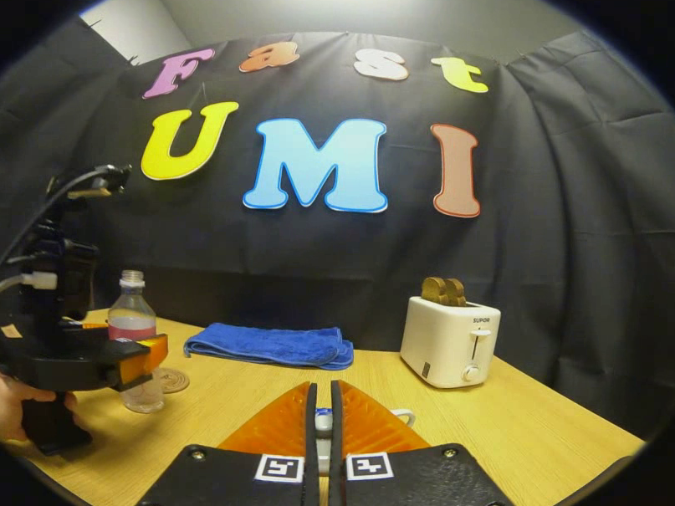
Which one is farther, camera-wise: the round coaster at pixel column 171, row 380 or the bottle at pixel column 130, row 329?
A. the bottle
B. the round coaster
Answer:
B.
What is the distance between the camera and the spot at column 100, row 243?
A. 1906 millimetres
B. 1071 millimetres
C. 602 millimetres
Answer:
C.
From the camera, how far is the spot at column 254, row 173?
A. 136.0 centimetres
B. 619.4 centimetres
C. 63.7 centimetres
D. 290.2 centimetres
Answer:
C.
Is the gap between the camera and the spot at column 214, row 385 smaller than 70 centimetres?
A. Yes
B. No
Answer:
A.
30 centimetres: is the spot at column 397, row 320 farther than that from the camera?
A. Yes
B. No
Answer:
A.
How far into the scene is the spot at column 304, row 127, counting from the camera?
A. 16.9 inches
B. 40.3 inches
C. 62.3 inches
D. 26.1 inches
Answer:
D.
